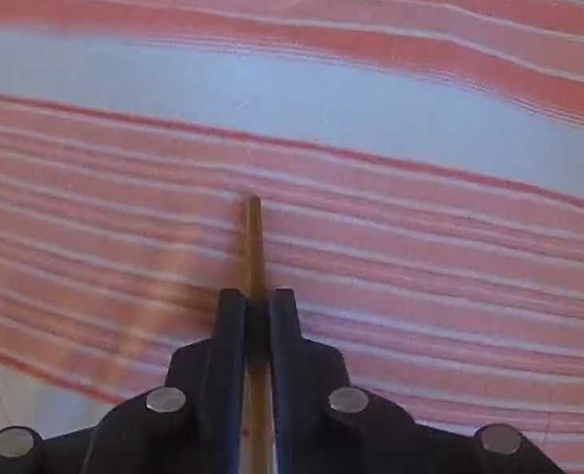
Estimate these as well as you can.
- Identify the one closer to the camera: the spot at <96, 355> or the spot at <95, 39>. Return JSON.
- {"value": "spot at <96, 355>"}
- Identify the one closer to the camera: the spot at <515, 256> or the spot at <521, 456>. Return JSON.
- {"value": "spot at <521, 456>"}
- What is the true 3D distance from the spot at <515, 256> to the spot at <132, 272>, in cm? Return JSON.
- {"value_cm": 10.6}
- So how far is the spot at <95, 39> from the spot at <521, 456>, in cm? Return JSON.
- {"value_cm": 16.7}
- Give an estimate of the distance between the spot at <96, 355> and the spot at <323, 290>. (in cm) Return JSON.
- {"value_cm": 6.3}
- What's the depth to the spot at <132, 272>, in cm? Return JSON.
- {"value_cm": 12.9}
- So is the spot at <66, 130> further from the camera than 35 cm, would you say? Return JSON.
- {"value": false}
